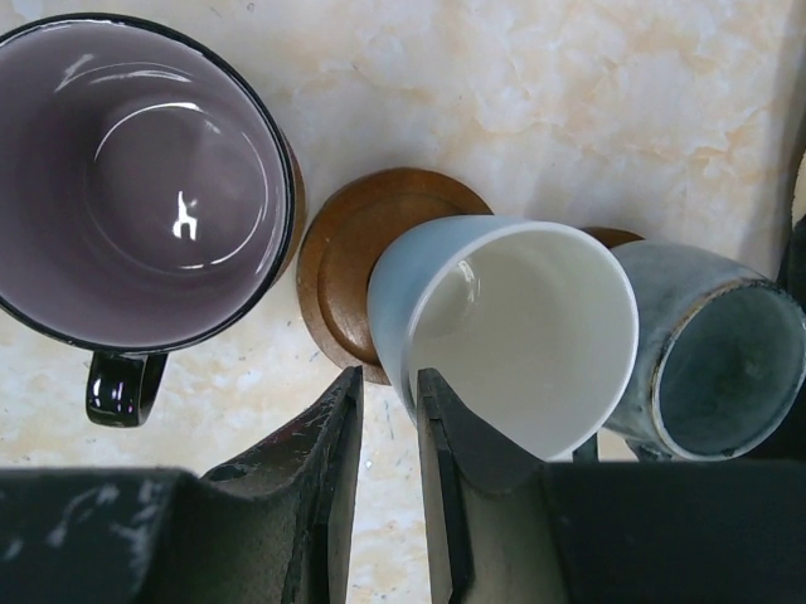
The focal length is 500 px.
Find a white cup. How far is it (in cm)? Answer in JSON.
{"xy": [529, 327], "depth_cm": 21.3}
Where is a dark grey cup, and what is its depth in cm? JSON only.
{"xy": [718, 365], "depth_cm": 25.0}
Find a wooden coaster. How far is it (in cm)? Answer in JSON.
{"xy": [346, 264], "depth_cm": 23.7}
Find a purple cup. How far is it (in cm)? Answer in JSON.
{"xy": [140, 176], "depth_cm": 20.5}
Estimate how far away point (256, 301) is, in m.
0.15
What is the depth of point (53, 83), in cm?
13.8
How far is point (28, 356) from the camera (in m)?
0.22
